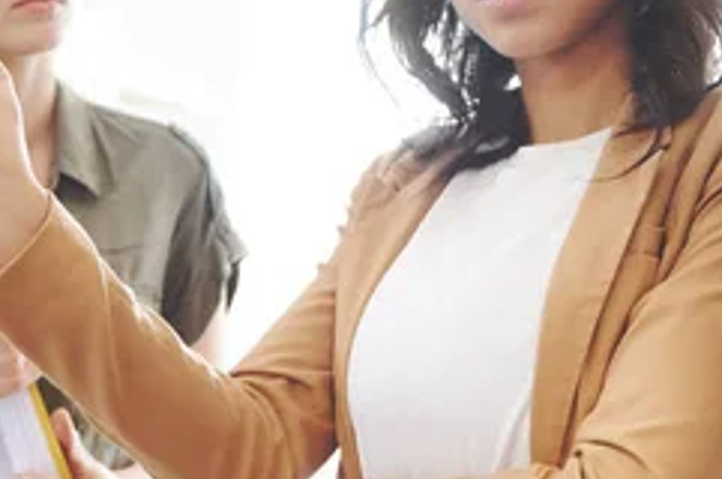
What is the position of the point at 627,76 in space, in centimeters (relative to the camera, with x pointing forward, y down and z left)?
(101, -13, -21)

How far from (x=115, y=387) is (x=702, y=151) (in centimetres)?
45

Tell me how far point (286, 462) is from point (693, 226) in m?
0.35

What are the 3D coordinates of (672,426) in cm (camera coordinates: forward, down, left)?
(80, 11, -19)

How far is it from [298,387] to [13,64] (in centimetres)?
52

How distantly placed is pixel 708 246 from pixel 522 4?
0.23m

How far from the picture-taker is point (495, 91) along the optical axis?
3.75 ft

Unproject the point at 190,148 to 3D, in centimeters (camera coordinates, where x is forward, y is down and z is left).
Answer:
(144, -10, 19)

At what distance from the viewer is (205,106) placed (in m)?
3.13

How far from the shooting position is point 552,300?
887 millimetres

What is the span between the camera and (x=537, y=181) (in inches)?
39.4

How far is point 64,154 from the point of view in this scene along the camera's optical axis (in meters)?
1.33

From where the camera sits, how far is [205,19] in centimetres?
318

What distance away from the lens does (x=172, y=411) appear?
0.95m

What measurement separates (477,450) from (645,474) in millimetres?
148

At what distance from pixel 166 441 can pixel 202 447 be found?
28mm

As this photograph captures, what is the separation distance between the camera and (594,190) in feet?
3.05

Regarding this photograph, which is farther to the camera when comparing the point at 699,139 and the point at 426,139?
the point at 426,139

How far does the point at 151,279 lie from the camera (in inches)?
52.9
